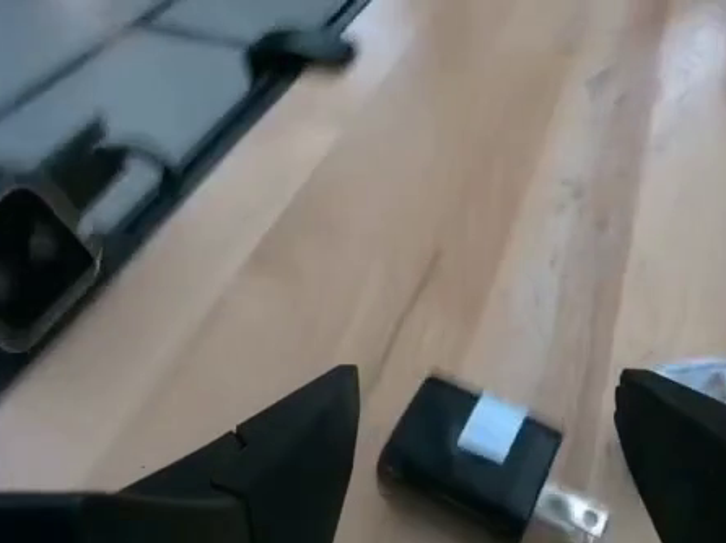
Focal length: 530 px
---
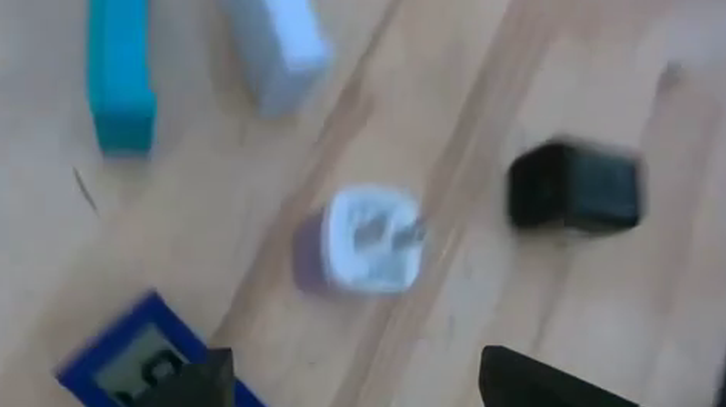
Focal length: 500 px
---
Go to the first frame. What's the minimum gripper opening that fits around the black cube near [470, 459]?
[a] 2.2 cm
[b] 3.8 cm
b

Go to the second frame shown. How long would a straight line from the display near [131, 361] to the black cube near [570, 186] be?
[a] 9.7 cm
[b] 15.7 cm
b

